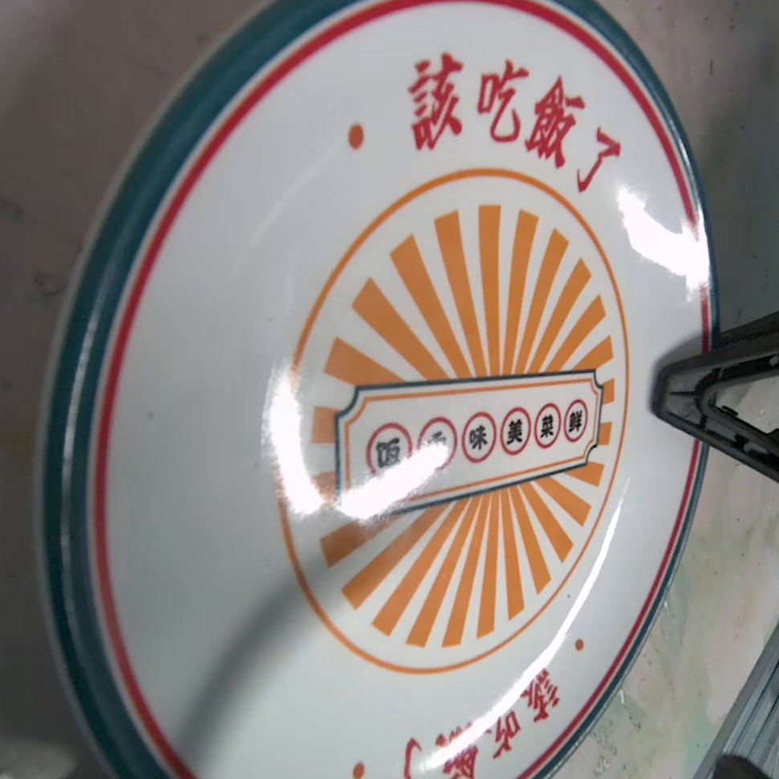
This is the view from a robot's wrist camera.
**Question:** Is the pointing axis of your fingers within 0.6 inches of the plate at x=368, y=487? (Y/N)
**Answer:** N

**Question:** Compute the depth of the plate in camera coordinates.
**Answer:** 4.3 inches

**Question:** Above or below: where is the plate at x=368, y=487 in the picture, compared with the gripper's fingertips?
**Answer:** above

